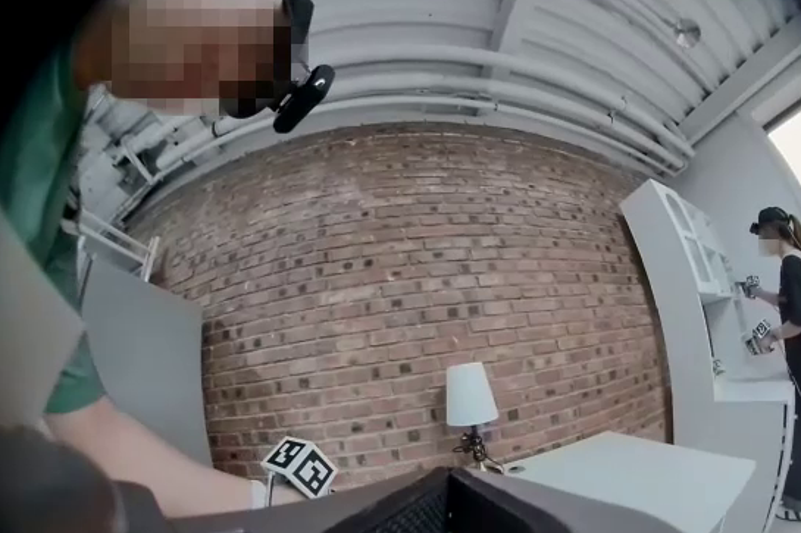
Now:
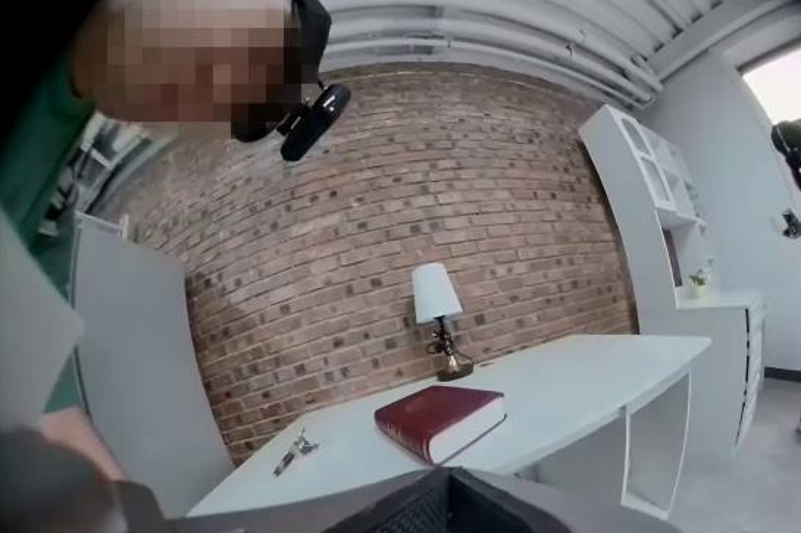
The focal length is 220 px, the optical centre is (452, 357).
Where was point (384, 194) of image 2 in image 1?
[422, 270]
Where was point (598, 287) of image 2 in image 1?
[635, 375]
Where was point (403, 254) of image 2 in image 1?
[437, 340]
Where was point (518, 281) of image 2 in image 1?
[556, 373]
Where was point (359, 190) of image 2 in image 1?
[396, 262]
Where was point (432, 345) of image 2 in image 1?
[460, 447]
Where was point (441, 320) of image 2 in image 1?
[475, 428]
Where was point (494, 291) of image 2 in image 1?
[530, 384]
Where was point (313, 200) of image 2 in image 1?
[347, 267]
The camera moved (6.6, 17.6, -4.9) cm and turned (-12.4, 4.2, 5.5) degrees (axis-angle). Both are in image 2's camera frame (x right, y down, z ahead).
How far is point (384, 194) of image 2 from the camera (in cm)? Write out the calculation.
In image 1: (422, 270)
Lens distortion: too large to triangulate
Estimated depth ≈ 74.8 cm
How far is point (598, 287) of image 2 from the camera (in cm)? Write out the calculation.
In image 1: (635, 375)
Lens distortion: too large to triangulate
Estimated depth ≈ 101.2 cm
